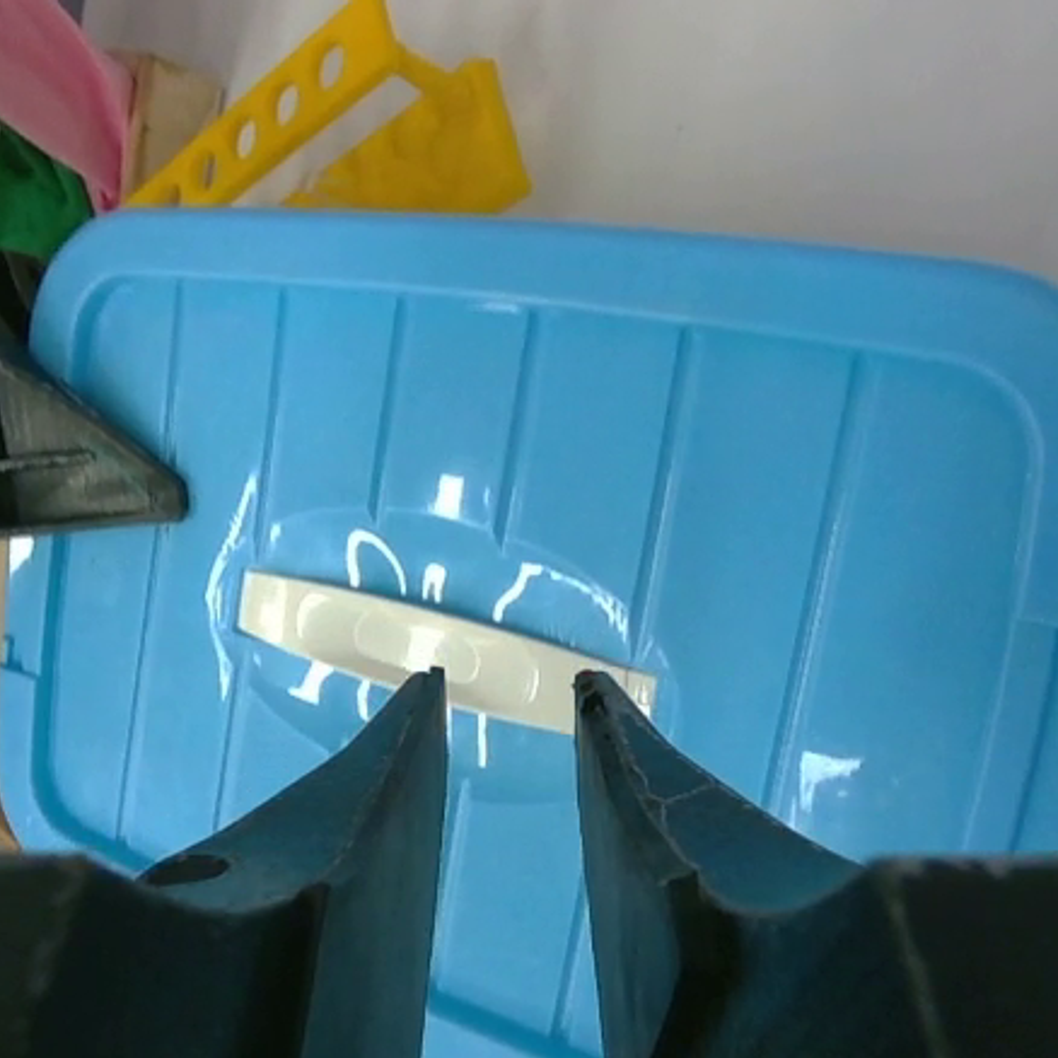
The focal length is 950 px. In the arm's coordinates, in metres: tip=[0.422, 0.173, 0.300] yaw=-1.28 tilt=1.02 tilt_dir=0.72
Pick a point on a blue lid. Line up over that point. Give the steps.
Blue lid: pixel (829, 489)
Where the gripper would land: (731, 651)
Gap right in the image ≈ 0.024 m
Gap up in the image ≈ 0.038 m
Image right, in the arm's axes = (cos(yaw), sin(yaw)) = (cos(-1.28), sin(-1.28)) = (0.287, -0.958)
Image up, in the arm's axes = (-sin(yaw), cos(yaw)) = (0.958, 0.287)
Move = gap right × image right + gap up × image up = 0.024 × (0.287, -0.958) + 0.038 × (0.958, 0.287) = (0.043, -0.012) m
Target = tip + move = (0.422, 0.173) + (0.043, -0.012) = (0.465, 0.161) m
Length of the move = √(0.043² + (-0.012)²) = 0.045 m
Lined up before moving (within 0.02 m)? 0.045 ≥ 0.02, so no
